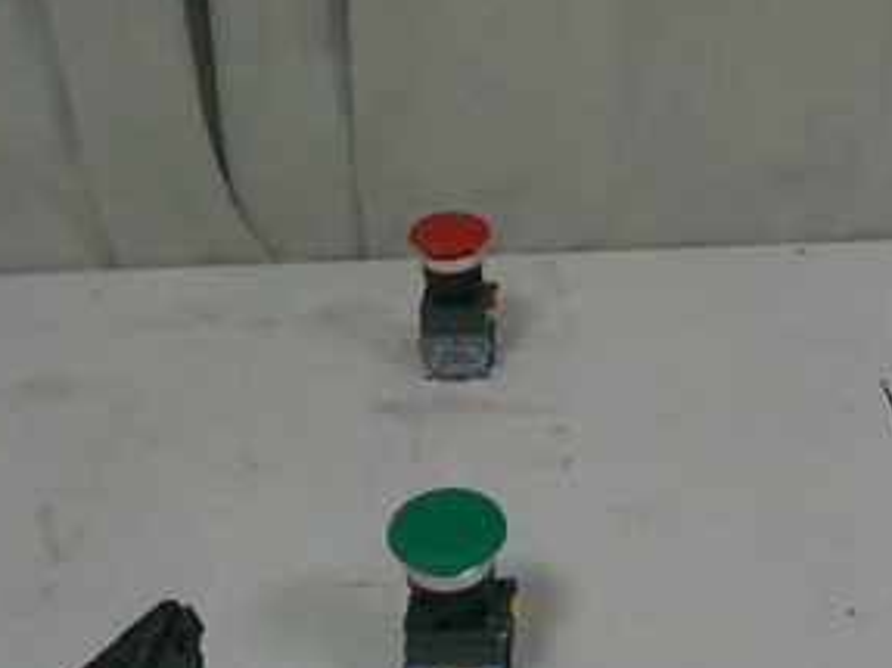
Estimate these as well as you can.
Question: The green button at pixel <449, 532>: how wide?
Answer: 3.6 cm

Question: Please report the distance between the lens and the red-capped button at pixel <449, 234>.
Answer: 57.5 cm

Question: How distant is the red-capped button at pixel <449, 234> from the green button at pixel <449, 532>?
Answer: 21.3 cm

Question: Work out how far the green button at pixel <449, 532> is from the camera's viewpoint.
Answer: 39.2 cm

